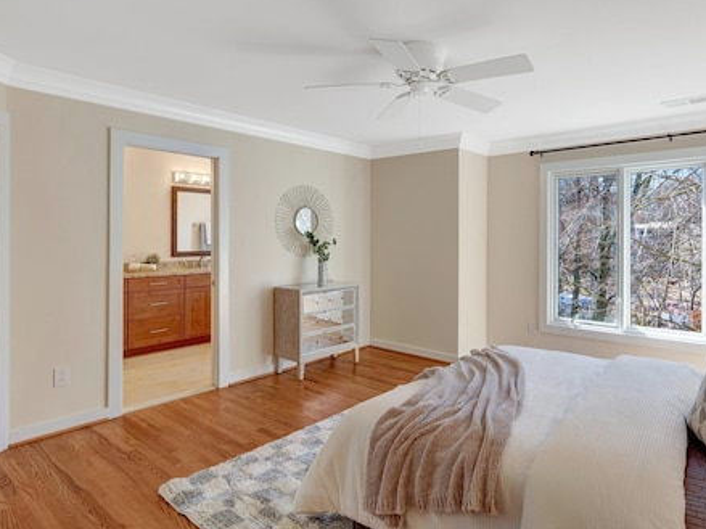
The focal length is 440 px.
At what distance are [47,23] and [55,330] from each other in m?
1.97

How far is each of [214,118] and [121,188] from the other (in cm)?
98

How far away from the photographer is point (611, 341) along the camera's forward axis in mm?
4132

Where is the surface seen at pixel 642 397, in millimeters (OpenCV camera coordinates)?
(1245, 571, 1795)

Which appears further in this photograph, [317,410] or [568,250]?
[568,250]

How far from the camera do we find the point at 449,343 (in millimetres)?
4729

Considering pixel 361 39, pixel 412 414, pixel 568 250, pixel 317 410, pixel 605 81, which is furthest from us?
pixel 568 250

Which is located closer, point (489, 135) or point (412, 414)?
point (412, 414)

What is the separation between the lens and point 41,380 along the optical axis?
10.8 feet

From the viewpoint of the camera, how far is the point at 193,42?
2.53m

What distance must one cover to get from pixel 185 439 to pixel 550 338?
3489 millimetres

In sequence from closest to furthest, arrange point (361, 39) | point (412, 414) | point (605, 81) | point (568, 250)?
point (412, 414)
point (361, 39)
point (605, 81)
point (568, 250)

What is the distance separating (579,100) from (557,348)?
253cm

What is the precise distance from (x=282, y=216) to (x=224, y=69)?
5.99 feet

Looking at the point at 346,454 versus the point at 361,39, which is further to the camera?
the point at 361,39

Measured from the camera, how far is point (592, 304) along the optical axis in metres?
4.34

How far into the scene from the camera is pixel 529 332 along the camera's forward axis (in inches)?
185

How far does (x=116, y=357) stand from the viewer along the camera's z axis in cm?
361

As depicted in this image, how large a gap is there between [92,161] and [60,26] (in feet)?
3.75

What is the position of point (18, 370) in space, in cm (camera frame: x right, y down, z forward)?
(-212, 67, 319)

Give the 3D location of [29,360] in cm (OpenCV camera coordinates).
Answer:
(-208, 62, 323)

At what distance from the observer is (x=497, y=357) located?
257 centimetres

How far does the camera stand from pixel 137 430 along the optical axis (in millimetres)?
3362
